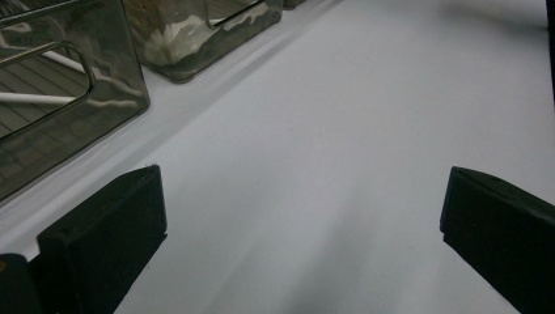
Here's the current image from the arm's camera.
Tell me how far into the scene pixel (x=232, y=62) sits, measured from the camera. Use cm.
Answer: It's roughly 24.3 centimeters from the lens.
Tell me how far into the scene pixel (x=267, y=178) sits, measured from the camera. Use cm.
Answer: It's roughly 17.2 centimeters from the lens.
Tell me how far into the scene pixel (x=211, y=47) sits, measured from the camera. Use cm.
Answer: It's roughly 22.3 centimeters from the lens.
Tell me how far into the scene pixel (x=77, y=165) sits, measured from the camera. Use cm.
Answer: It's roughly 16.4 centimeters from the lens.
Tell me how far into the scene pixel (x=296, y=76) sits, measured from the camera. Use cm.
Answer: It's roughly 24.0 centimeters from the lens.
